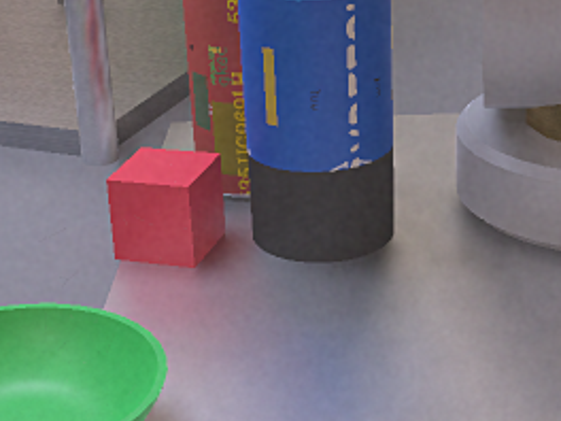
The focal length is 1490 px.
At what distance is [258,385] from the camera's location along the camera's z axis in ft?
1.705

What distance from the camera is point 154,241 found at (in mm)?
609

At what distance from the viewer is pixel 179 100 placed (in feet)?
2.602

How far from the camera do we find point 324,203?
596mm

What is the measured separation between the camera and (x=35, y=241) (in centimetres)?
64.1

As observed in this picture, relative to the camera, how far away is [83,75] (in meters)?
0.698

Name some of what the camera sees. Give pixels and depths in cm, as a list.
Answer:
- bowl [9,394]: 51.4 cm
- cube [166,207]: 60.0 cm
